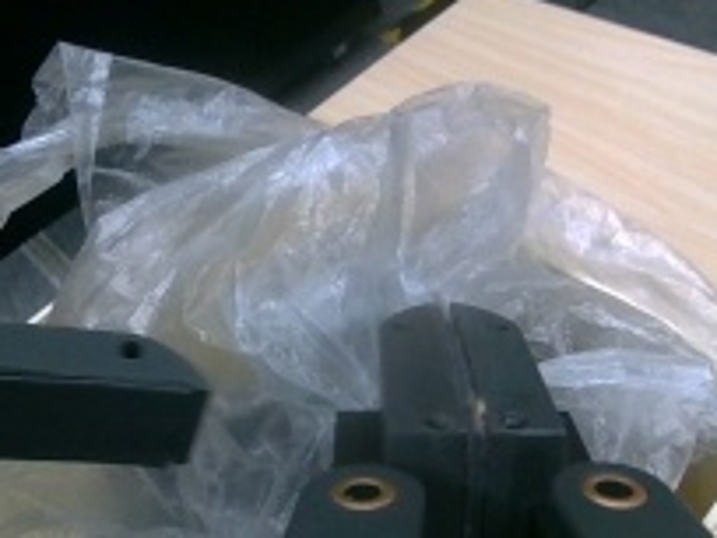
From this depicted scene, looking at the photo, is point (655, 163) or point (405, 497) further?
point (655, 163)

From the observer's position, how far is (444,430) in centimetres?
7.9

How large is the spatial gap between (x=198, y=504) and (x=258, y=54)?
134.0 centimetres

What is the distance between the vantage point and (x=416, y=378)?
9.0cm

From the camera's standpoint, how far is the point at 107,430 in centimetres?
8.7

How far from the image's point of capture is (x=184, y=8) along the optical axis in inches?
49.07

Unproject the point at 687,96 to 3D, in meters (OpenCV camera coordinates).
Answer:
(0.175, -0.091, 0.410)

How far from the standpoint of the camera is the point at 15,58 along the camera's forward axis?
3.635ft

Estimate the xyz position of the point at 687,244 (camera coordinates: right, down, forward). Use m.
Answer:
(0.149, -0.011, 0.346)

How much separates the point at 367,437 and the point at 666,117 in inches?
14.52

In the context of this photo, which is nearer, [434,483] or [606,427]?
[434,483]

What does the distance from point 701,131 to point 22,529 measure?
1.198ft

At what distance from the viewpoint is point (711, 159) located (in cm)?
37.7

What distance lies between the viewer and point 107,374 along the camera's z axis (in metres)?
0.083

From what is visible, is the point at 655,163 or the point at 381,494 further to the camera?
the point at 655,163

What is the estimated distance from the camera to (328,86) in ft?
5.108

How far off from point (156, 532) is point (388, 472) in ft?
0.231
